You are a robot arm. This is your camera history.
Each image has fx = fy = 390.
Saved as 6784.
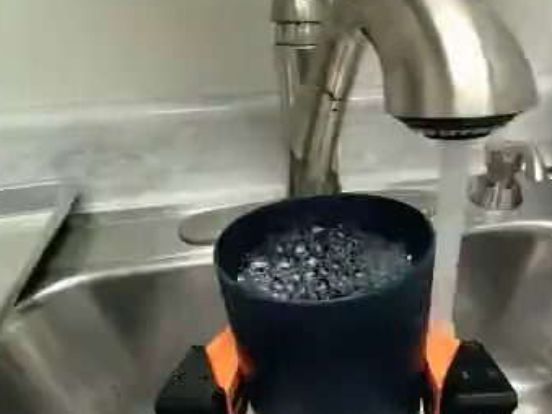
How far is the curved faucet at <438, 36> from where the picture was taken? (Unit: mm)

133

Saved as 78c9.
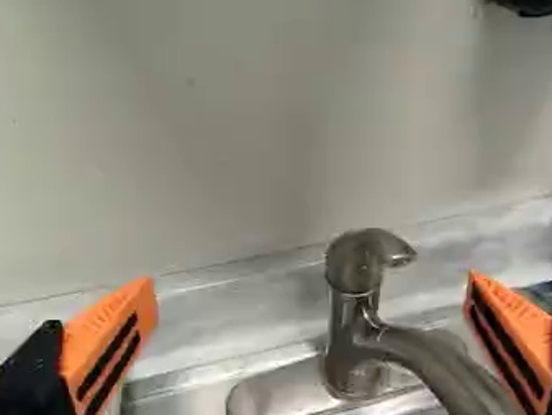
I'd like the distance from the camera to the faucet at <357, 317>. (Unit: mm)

325

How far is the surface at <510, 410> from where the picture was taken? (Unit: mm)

185

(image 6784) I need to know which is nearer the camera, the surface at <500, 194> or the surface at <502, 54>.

surface at <502, 54>

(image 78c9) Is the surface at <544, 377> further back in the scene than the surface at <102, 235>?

no

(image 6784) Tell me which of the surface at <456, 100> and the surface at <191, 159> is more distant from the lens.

surface at <191, 159>

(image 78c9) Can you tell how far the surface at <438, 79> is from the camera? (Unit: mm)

344

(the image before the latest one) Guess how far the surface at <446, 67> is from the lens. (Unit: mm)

128

